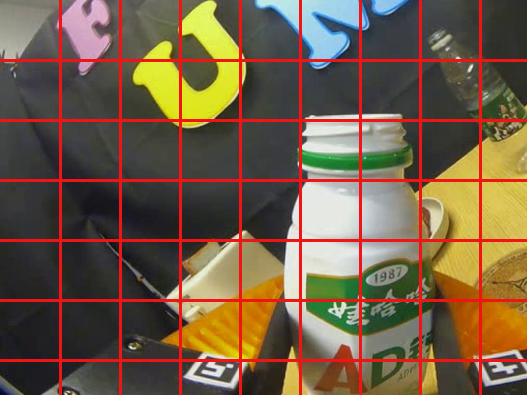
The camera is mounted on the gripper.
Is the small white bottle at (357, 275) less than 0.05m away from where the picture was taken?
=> No.
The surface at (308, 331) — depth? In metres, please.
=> About 0.113m.
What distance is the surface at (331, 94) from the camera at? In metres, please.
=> About 0.744m.
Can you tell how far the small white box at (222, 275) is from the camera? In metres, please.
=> About 0.482m.
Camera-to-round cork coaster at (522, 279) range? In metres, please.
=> About 0.204m.
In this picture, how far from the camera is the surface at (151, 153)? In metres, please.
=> About 0.941m.
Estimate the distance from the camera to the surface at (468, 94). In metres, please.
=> About 0.333m.
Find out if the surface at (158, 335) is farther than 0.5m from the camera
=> Yes.
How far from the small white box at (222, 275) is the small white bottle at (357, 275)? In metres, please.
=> About 0.408m.
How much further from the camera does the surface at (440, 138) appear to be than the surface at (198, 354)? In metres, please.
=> About 0.595m.
